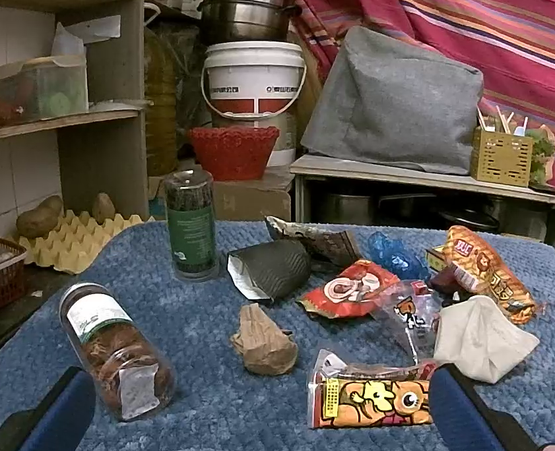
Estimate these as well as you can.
How far away from the viewer does the spot at (62, 432) sit?
(a) 299 mm
(b) 153 mm
(c) 584 mm
(d) 78 mm
d
Please tell me the depth of the spot at (3, 18) as seen from the camera.
(a) 667 mm
(b) 339 mm
a
Tell me how far into the scene the spot at (66, 172) sits, measured from the camera.
(a) 962 mm
(b) 1704 mm
a
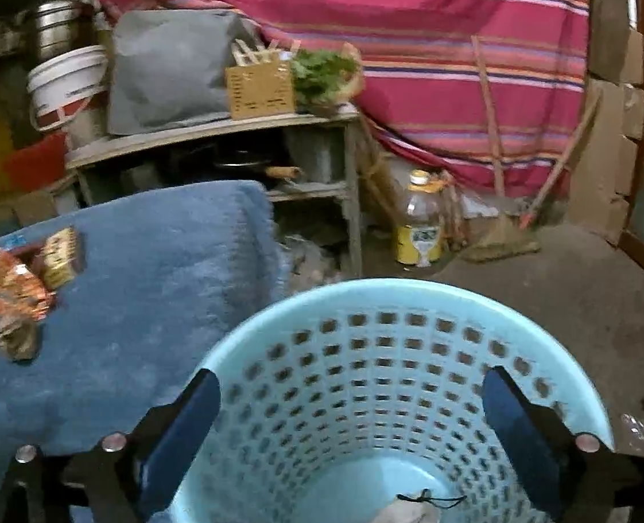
How far away from the viewer does the spot at (306, 505) sit?
(a) 190 mm
(b) 115 mm
(c) 314 mm
c
Please tell me the depth of the spot at (390, 465) as seen from the camera.
(a) 217 mm
(b) 351 mm
(c) 83 mm
(d) 135 mm
b
Tell me how far into the scene the spot at (376, 235) sits, measured from the camera.
(a) 2131 mm
(b) 1249 mm
(c) 3635 mm
(d) 732 mm
b
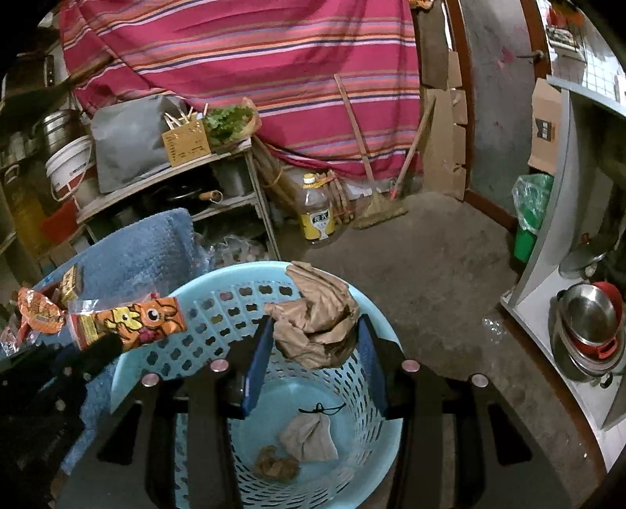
How far away from the viewer does the spot at (285, 203) sit?
(a) 2082 mm
(b) 3899 mm
(c) 1111 mm
(d) 7304 mm
c
Please tell me the depth of the spot at (423, 136) as seen from the camera.
(a) 592 mm
(b) 289 mm
(c) 1211 mm
c
Tell me how far into the scene the spot at (143, 363) sits, measured from the camera.
(a) 86 mm
(b) 761 mm
(c) 178 mm
(d) 368 mm
c
